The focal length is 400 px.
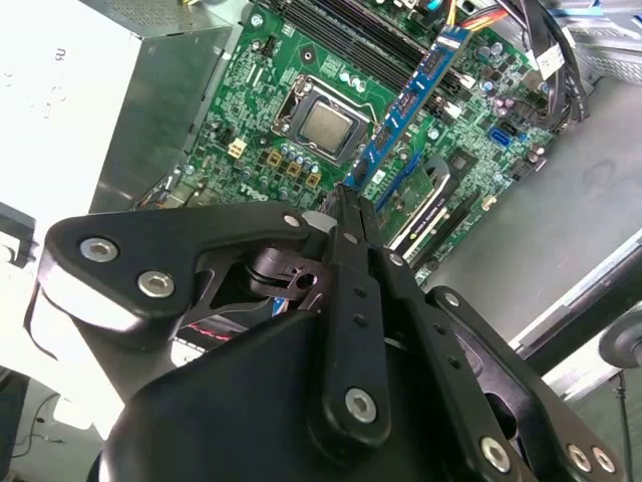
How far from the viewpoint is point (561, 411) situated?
0.309ft

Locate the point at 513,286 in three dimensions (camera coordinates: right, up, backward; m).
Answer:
(0.136, -0.034, -0.278)

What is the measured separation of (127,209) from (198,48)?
0.388ft

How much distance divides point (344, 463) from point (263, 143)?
0.291 metres

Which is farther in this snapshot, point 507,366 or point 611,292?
point 611,292

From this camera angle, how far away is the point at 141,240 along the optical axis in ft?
0.267

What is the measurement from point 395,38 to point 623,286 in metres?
0.208

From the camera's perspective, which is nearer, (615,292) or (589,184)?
(615,292)

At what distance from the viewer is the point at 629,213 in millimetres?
219

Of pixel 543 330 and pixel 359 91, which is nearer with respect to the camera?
pixel 543 330

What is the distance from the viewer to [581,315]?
19.9 centimetres

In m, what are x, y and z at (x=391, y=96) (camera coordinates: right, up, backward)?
(0.055, 0.107, -0.303)

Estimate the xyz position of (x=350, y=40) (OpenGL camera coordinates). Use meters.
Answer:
(0.022, 0.141, -0.283)

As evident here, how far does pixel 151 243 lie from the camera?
82 mm

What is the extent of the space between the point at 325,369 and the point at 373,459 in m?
0.016

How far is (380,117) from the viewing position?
0.310m

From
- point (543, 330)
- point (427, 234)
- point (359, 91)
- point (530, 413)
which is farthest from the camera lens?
point (427, 234)

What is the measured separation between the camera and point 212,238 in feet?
0.306

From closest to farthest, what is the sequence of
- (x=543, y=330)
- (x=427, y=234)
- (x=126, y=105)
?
(x=126, y=105)
(x=543, y=330)
(x=427, y=234)

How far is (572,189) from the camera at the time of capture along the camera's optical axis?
26.9 centimetres

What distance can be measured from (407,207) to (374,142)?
0.368 ft

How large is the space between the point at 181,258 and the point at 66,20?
143 mm

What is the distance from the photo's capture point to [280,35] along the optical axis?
0.941 ft
